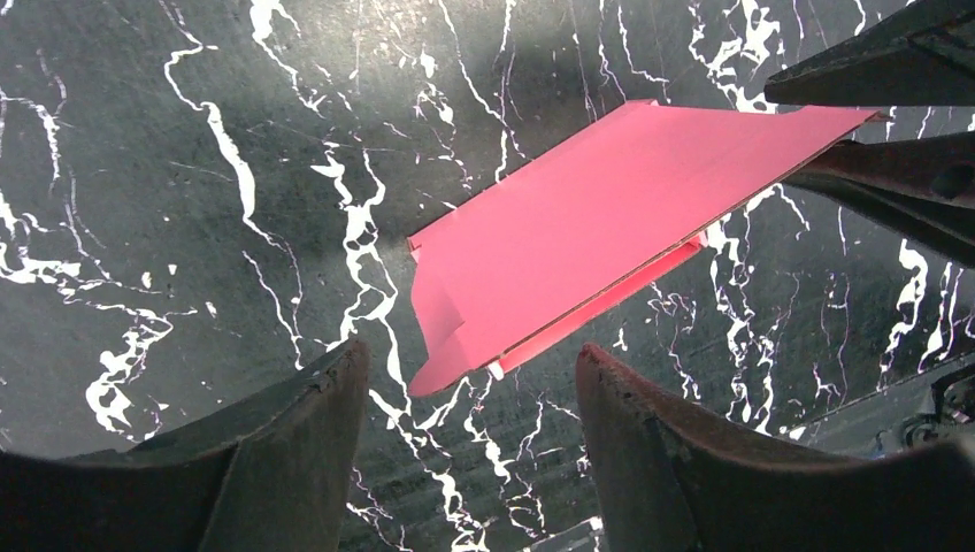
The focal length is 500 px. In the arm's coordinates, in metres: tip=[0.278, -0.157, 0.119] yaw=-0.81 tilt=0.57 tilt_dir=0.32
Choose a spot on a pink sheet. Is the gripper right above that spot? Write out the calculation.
Pink sheet: at (580, 229)
Going straight down, the gripper lands at: (428, 265)
Offset right in the picture: about 0.038 m
Offset up in the picture: about 0.029 m
Picture right, in the arm's axes = (cos(yaw), sin(yaw)) = (cos(-0.81), sin(-0.81)) = (0.689, -0.724)
Picture up, in the arm's axes = (-sin(yaw), cos(yaw)) = (0.724, 0.689)
Move = offset right * picture right + offset up * picture up = 0.038 * (0.689, -0.724) + 0.029 * (0.724, 0.689) = (0.047, -0.008) m
Goal = tip + move = (0.278, -0.157) + (0.047, -0.008) = (0.325, -0.165) m
Distance to move = sqrt(0.047^2 + (-0.008)^2) = 0.048 m
Lined up (within 0.02 m)? 0.048 >= 0.02, so no
